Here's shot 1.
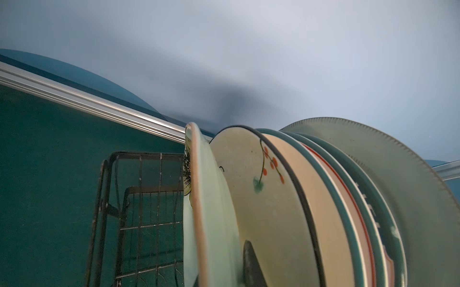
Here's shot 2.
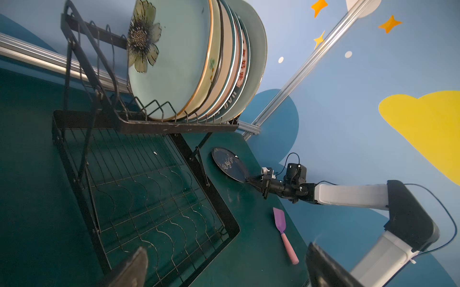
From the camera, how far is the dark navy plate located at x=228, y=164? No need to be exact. About 69 centimetres
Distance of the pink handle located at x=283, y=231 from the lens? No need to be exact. About 65 centimetres
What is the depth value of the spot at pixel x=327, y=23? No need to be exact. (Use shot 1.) About 22 centimetres
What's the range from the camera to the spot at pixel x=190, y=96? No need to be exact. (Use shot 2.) About 23 centimetres
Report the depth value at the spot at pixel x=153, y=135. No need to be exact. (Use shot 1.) About 46 centimetres
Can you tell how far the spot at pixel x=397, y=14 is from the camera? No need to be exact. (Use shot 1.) About 20 centimetres
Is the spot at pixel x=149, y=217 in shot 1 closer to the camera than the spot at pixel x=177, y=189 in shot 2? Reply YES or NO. YES
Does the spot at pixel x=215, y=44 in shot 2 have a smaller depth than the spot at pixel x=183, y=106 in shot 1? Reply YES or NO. YES
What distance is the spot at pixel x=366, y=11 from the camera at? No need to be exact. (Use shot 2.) About 67 centimetres
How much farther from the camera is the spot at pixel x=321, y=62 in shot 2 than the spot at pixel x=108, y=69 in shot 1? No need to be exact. 46 centimetres
